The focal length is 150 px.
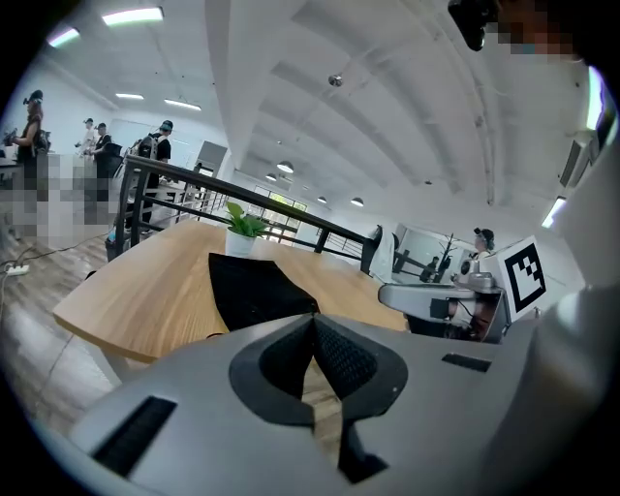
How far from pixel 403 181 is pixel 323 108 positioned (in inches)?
151.64

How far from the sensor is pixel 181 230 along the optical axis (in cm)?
50.4

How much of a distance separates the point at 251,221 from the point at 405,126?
13.028 feet

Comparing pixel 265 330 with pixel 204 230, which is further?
pixel 204 230

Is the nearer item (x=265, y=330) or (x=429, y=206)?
(x=265, y=330)

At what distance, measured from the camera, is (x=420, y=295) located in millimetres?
123

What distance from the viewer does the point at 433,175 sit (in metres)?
3.529

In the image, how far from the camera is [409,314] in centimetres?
12.8

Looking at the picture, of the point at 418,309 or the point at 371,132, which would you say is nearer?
the point at 418,309

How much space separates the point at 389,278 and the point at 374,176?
5.234m

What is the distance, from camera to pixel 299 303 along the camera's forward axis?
328 millimetres

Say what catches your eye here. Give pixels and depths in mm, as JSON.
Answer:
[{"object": "bag", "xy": [254, 288], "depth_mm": 356}]

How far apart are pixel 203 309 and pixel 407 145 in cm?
472.4

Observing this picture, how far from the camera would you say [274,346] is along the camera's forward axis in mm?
65

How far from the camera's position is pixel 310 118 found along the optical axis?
3.260 meters

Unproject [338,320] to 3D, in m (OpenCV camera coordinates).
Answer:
(0.019, 0.053, 0.095)

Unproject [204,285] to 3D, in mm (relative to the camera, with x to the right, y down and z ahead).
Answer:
(-246, 96, 291)

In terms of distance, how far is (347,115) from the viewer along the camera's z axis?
9.304 feet
